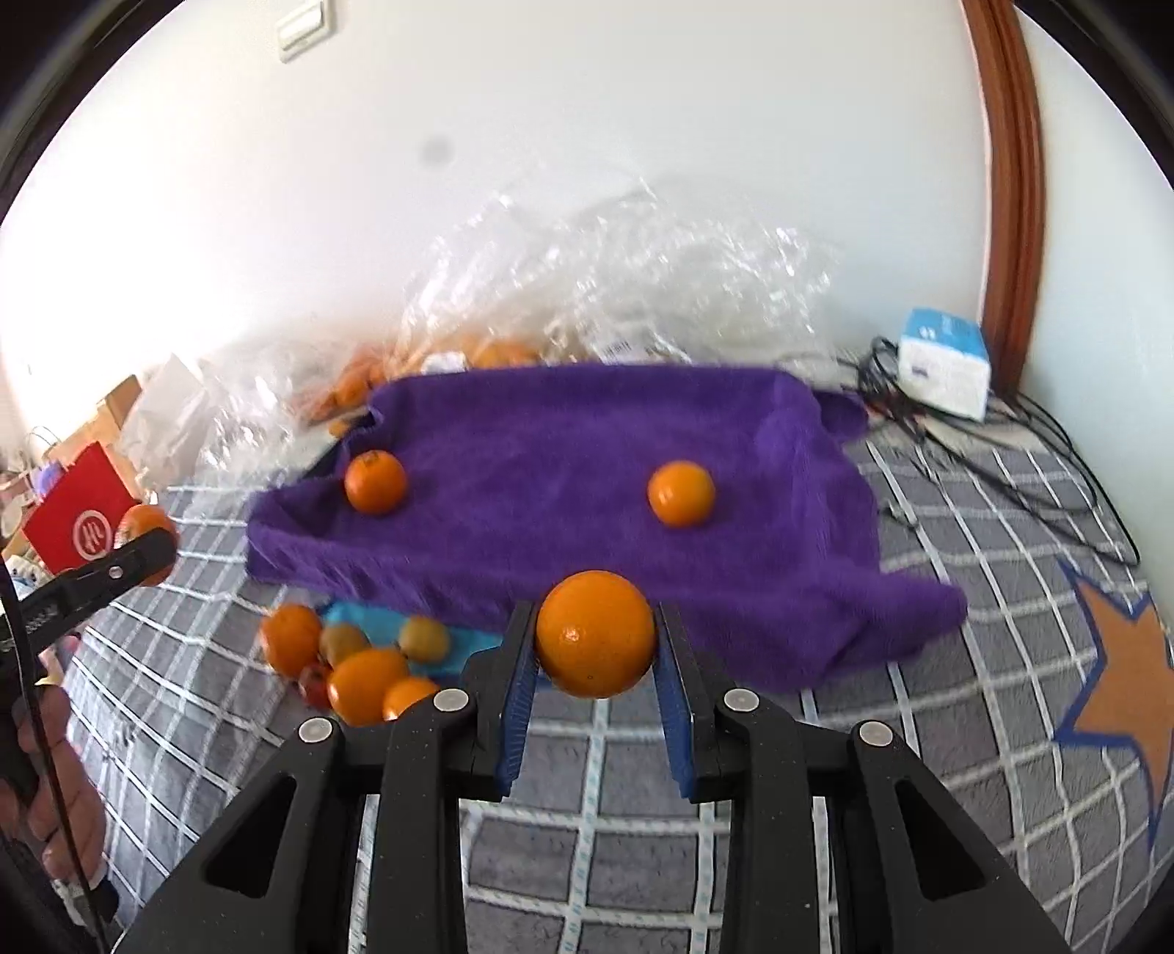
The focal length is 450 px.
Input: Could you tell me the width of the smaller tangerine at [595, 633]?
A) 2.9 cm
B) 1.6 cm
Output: A) 2.9 cm
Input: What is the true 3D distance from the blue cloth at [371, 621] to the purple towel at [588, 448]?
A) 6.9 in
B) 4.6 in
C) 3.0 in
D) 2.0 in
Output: A) 6.9 in
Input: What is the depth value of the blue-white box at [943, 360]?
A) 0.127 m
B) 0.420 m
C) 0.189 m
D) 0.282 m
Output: D) 0.282 m
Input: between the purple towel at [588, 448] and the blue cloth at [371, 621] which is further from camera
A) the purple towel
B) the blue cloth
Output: A) the purple towel
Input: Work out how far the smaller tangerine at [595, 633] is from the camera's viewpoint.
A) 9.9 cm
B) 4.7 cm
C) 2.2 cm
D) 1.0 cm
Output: A) 9.9 cm
